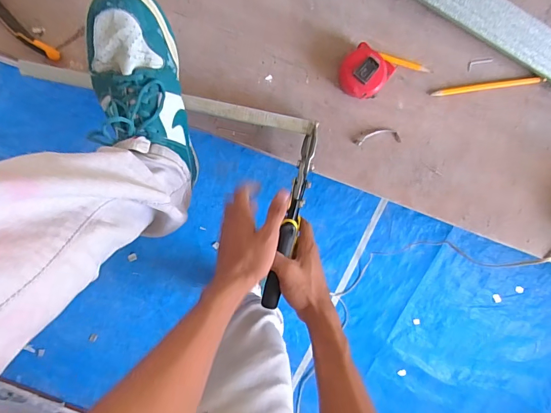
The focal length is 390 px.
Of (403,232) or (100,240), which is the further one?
(403,232)

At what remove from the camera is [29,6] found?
0.540m

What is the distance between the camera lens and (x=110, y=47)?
1.392 feet

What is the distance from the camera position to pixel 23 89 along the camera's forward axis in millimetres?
1272

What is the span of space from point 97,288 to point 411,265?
1086 millimetres

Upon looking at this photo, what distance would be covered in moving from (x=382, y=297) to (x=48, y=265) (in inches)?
49.49

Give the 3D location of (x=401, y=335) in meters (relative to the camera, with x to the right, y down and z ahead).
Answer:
(0.452, 0.462, 1.381)

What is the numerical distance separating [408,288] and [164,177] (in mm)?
1143

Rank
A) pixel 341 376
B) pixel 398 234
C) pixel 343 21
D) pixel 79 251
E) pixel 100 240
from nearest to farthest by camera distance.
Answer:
pixel 79 251, pixel 100 240, pixel 341 376, pixel 343 21, pixel 398 234

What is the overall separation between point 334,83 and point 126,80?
278 mm

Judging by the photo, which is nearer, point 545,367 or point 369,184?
point 369,184

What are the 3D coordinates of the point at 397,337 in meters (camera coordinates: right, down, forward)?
(0.438, 0.470, 1.380)

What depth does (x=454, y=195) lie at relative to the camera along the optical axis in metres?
0.579

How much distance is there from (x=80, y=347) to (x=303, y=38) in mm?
1303

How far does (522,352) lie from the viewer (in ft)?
4.655

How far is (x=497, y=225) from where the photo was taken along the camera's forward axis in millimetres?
581

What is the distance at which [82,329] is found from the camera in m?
1.356

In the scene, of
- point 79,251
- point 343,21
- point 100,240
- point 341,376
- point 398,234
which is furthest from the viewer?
point 398,234

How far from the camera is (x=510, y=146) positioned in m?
0.574

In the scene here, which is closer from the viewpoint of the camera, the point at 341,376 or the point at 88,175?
the point at 88,175

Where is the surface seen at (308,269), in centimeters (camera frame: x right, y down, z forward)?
(4.1, 7.9, 48.8)

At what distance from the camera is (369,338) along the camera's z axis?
4.558ft

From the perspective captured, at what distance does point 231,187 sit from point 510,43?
3.074 feet
